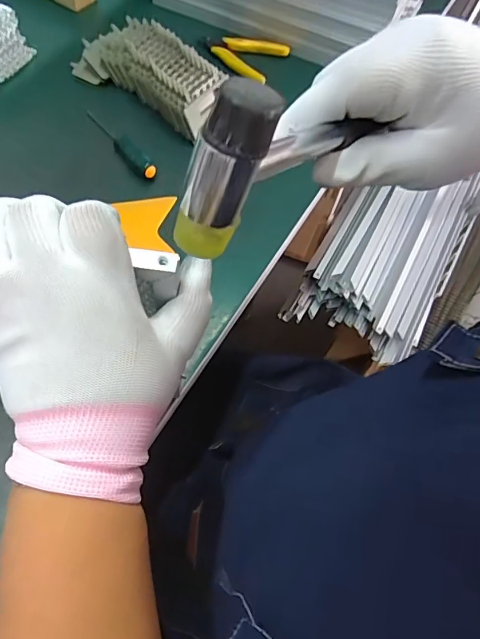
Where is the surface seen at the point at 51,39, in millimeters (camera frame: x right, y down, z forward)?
(-264, -382, 633)

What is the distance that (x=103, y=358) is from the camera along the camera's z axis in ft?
0.606

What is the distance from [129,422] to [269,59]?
61.0cm

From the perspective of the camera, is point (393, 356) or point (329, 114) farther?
point (393, 356)

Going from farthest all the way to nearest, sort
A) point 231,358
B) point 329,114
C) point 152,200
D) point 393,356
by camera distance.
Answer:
point 393,356, point 231,358, point 152,200, point 329,114

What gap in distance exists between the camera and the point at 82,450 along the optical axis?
7.08 inches

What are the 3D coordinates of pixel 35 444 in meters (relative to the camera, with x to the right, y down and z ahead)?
(-0.091, 0.056, 0.181)

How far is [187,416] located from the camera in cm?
50.2

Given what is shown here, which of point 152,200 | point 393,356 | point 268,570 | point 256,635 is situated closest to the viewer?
point 256,635

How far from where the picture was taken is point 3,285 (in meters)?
0.178

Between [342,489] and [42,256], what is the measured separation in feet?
0.562

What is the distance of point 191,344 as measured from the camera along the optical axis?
22.0 cm

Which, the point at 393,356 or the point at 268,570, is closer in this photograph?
the point at 268,570

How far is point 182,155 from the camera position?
0.545 meters

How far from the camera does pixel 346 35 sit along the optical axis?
2.042 feet

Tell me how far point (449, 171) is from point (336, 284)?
0.391 meters

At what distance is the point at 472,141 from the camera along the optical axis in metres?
0.242

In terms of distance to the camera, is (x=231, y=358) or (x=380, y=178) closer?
(x=380, y=178)

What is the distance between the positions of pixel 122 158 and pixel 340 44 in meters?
0.322

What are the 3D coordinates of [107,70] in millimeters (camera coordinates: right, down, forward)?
(-169, -306, 577)

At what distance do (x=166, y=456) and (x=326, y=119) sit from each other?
360mm

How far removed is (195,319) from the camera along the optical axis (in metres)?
0.220

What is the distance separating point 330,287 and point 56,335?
1.667 ft
